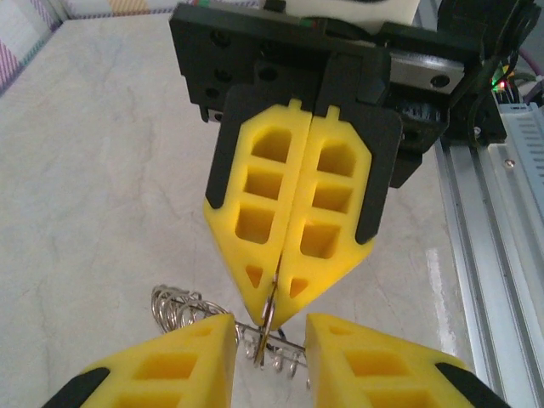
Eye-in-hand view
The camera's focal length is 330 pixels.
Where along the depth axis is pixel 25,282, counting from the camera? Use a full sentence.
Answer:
The distance from the camera to pixel 25,282 is 0.372 m.
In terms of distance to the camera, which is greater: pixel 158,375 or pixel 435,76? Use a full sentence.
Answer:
Given pixel 158,375 and pixel 435,76, the farther one from the lens is pixel 435,76.
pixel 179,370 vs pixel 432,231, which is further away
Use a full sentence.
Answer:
Between pixel 179,370 and pixel 432,231, the greater distance from the camera belongs to pixel 432,231.
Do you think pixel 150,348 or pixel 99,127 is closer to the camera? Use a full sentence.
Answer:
Of pixel 150,348 and pixel 99,127, nearest the camera position is pixel 150,348.
